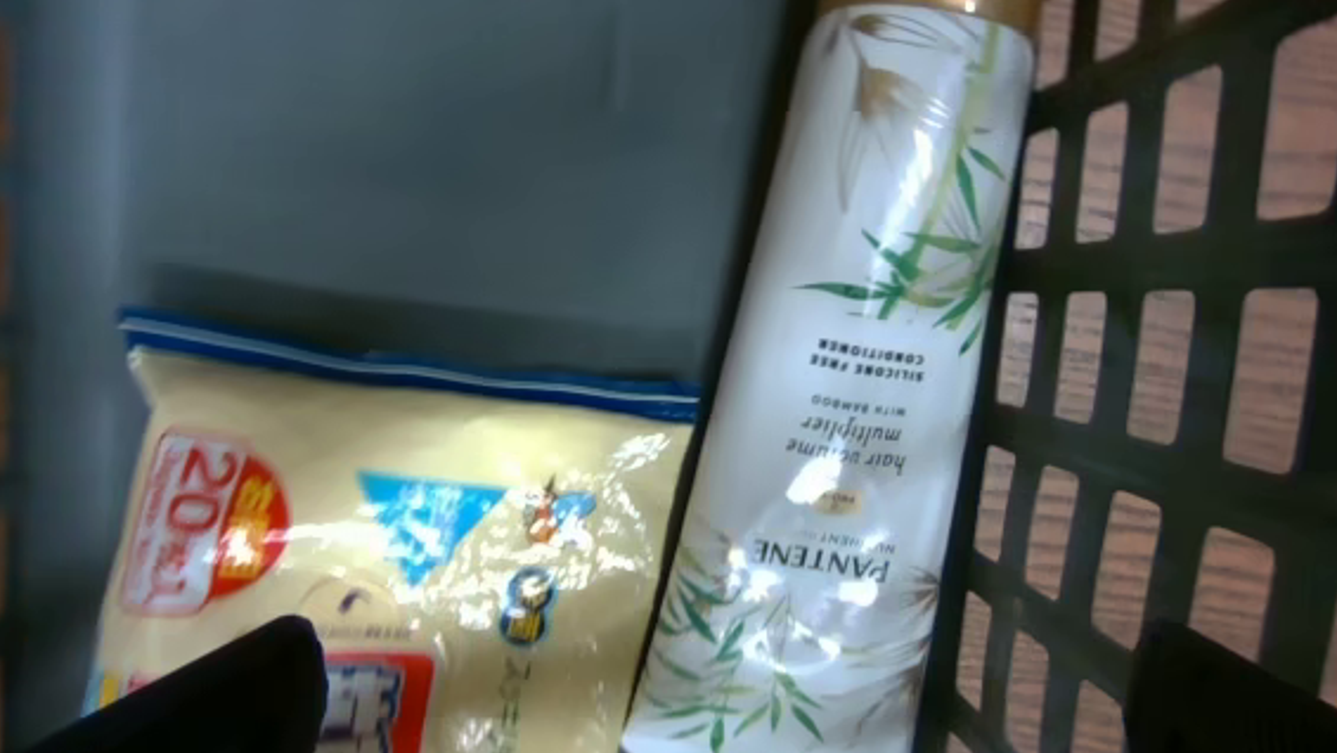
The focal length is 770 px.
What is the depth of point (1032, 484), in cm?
16.8
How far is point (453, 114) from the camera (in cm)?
19.4
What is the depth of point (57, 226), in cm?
18.2
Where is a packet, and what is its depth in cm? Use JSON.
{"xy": [403, 500], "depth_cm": 18.2}
